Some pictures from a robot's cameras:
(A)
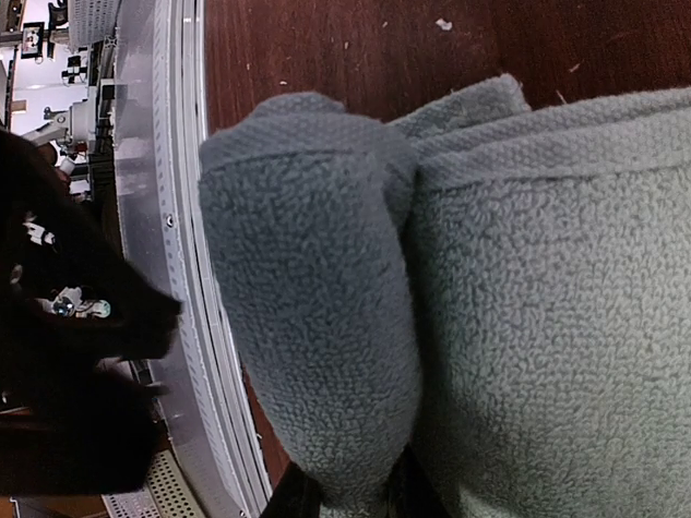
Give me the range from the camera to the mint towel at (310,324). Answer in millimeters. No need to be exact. 57 mm
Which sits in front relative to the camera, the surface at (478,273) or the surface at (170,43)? the surface at (478,273)
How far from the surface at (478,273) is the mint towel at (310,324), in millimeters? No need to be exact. 31 mm
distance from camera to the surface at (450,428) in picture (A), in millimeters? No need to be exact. 75 mm
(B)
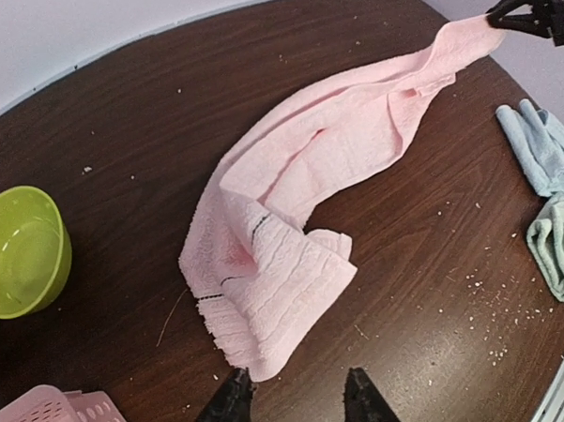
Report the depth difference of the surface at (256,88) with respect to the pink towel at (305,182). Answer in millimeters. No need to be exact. 66 mm
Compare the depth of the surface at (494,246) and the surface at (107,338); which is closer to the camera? the surface at (107,338)
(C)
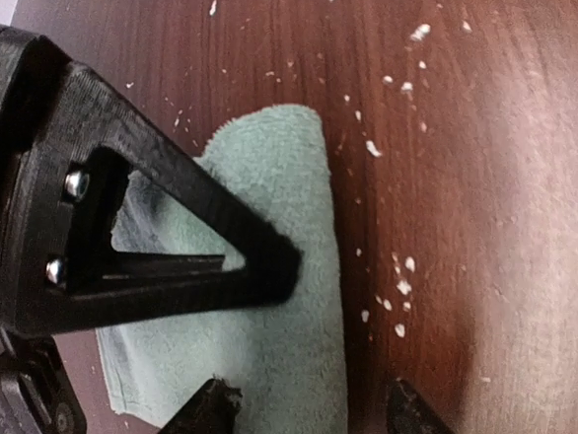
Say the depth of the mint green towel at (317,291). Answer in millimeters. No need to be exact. 97 mm
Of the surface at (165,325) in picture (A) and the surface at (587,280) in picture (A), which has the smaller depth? the surface at (587,280) in picture (A)
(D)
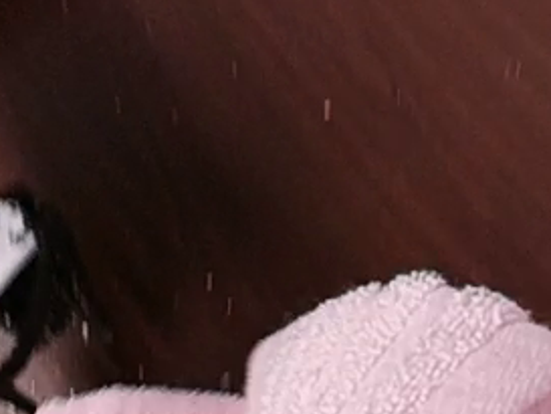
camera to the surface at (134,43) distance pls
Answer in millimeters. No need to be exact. 512 mm
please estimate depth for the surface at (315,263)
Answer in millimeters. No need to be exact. 435 mm
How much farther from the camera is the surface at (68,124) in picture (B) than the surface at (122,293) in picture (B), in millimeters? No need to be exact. 61 mm
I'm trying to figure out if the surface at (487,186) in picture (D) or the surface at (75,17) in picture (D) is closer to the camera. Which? the surface at (487,186) in picture (D)
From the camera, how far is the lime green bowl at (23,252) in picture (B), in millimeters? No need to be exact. 228 mm
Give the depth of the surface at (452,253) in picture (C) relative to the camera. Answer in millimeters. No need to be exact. 95 mm
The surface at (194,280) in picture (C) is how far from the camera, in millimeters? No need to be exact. 83 mm
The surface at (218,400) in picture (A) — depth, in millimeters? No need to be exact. 262 mm
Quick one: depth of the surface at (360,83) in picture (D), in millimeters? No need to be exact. 482 mm
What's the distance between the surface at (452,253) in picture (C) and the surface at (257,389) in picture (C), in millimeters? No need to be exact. 76 mm
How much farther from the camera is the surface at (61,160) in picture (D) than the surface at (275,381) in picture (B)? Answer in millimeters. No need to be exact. 248 mm
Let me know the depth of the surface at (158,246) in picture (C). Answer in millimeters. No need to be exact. 139 mm
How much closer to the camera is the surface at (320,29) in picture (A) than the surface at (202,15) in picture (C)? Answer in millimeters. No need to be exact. 41 mm
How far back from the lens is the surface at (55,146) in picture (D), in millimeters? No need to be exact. 484 mm
